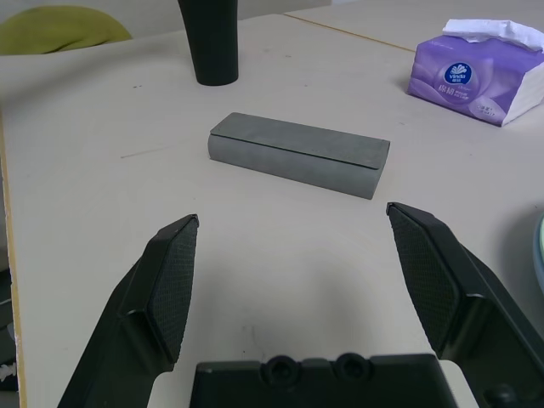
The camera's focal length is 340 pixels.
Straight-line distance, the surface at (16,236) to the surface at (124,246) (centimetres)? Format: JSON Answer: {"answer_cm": 8.9}
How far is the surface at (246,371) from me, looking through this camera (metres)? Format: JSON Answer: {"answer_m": 0.061}
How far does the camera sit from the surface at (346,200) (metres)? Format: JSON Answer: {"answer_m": 0.276}
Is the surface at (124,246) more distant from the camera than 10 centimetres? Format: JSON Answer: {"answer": true}
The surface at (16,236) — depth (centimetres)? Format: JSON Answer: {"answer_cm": 25.3}
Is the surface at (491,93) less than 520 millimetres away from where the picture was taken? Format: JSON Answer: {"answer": true}
